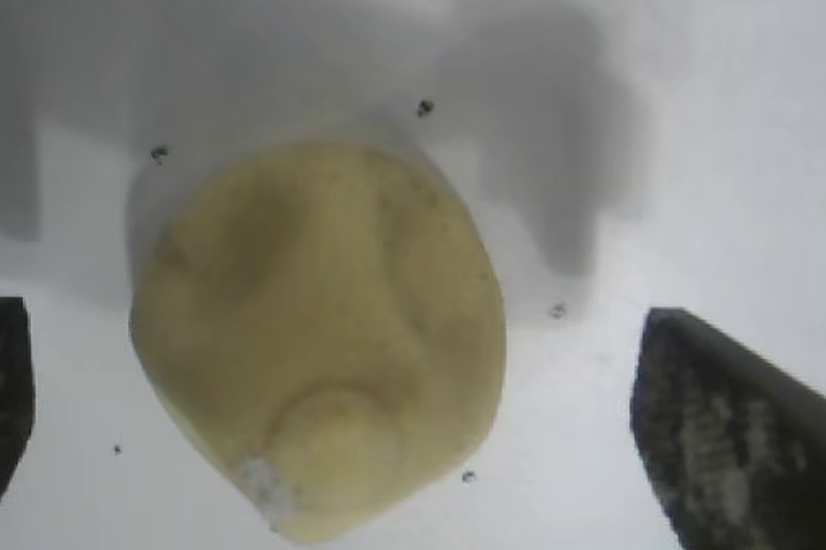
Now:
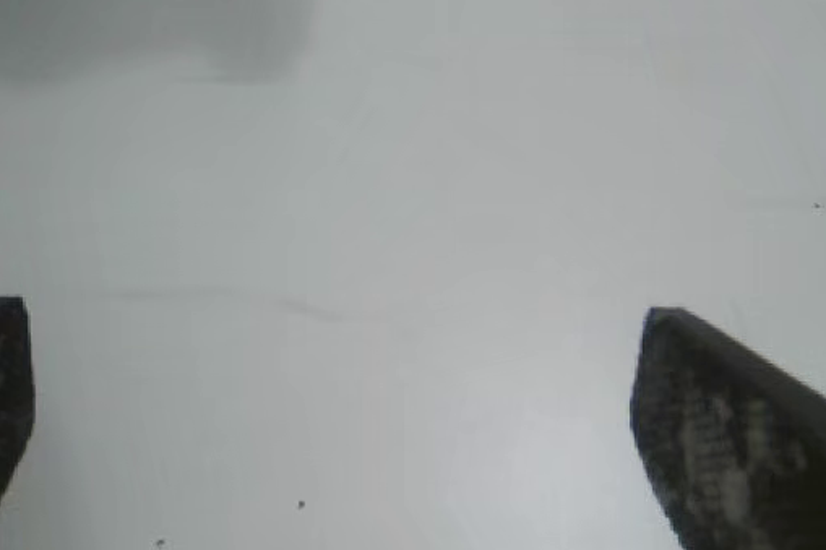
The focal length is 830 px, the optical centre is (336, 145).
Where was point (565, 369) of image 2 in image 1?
out of view
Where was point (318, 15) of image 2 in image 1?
out of view
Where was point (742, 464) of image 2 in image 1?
on the gripper
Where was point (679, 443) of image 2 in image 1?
on the gripper
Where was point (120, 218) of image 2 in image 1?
out of view
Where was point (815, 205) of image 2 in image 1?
out of view
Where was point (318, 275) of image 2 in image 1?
out of view
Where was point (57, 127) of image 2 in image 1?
out of view
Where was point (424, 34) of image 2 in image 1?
out of view
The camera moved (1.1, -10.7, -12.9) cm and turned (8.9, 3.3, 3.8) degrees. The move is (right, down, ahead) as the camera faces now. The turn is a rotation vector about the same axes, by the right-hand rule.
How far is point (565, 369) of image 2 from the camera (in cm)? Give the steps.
Match in image 1: out of view, so can't triangulate
Depth by eye ≈ 27.2 cm
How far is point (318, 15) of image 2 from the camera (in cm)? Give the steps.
Match in image 1: out of view, so can't triangulate
Depth by eye ≈ 26.7 cm
